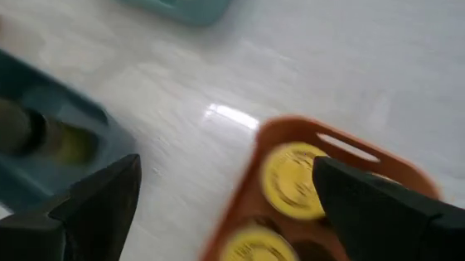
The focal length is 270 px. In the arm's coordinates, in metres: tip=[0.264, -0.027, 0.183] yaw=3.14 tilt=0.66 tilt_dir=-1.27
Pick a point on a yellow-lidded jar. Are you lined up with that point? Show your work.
Yellow-lidded jar: at (288, 190)
Going straight down, the gripper lands at: (251, 180)
Offset right in the image ≈ 0.028 m
Offset up in the image ≈ -0.009 m
Image right, in the arm's axes = (cos(yaw), sin(yaw)) = (cos(3.14), sin(3.14)) = (-1.000, 0.002)
Image up, in the arm's axes = (-sin(yaw), cos(yaw)) = (-0.002, -1.000)
Move = offset right × image right + offset up × image up = 0.028 × (-1.000, 0.002) + (-0.009) × (-0.002, -1.000) = (-0.028, 0.009) m
Target = tip + move = (0.264, -0.027) + (-0.028, 0.009) = (0.236, -0.018) m
Length of the move = √((-0.028)² + 0.009²) = 0.029 m
Lined up (within 0.02 m)? 0.029 ≥ 0.02, so no
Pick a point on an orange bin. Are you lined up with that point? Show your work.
Orange bin: at (288, 129)
Going straight down, the gripper lands at: (251, 180)
Offset right in the image ≈ 0.035 m
Offset up in the image ≈ 0.041 m
Image right, in the arm's axes = (cos(yaw), sin(yaw)) = (cos(3.14), sin(3.14)) = (-1.000, 0.002)
Image up, in the arm's axes = (-sin(yaw), cos(yaw)) = (-0.002, -1.000)
Move = offset right × image right + offset up × image up = 0.035 × (-1.000, 0.002) + 0.041 × (-0.002, -1.000) = (-0.035, -0.041) m
Target = tip + move = (0.264, -0.027) + (-0.035, -0.041) = (0.229, -0.068) m
Length of the move = √((-0.035)² + (-0.041)²) = 0.054 m
Lined up (within 0.02 m)? 0.054 ≥ 0.02, so no
